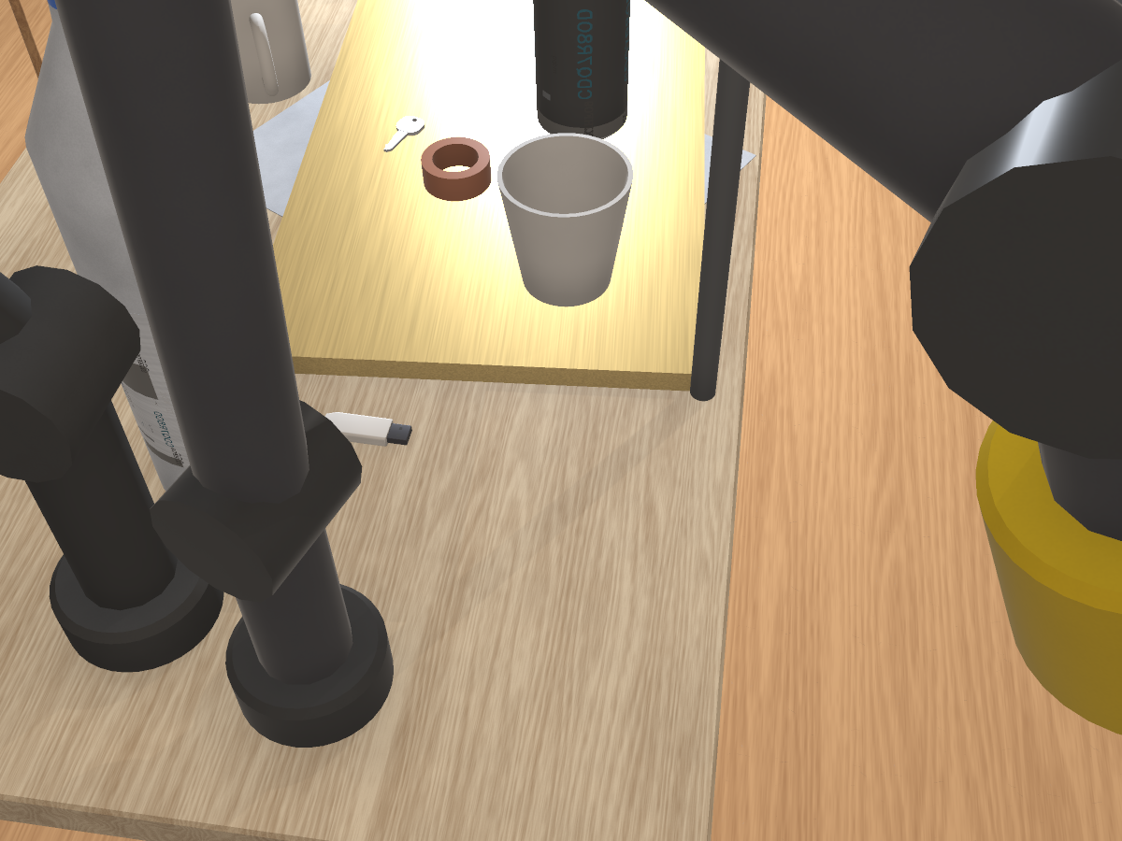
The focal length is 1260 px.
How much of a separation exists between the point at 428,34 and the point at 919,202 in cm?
85.5

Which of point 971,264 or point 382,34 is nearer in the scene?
point 971,264

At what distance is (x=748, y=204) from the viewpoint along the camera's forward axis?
88.7 cm

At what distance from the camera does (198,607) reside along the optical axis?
63.8 cm

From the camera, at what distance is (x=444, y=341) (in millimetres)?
779

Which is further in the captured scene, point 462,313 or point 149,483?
point 462,313

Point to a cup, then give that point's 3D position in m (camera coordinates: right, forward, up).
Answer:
(566, 185), at (0.003, 0.802, 0.149)

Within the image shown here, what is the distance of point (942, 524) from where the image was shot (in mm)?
1660

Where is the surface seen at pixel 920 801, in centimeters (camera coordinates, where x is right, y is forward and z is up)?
(40.0, 140.7, -42.4)

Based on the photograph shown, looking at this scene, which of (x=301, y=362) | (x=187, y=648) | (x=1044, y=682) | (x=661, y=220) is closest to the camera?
(x=1044, y=682)

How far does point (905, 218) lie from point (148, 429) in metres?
1.644

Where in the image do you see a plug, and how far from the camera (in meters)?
[370,429], 0.742 meters

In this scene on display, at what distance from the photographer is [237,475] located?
47.9 centimetres

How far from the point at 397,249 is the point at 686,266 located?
0.191 meters

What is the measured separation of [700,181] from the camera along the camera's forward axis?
0.880m

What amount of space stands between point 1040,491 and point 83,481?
425 mm

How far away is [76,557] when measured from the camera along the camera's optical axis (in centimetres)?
59.7

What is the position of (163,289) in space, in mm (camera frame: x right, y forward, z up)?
(-128, 406, 42)

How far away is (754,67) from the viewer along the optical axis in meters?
0.218
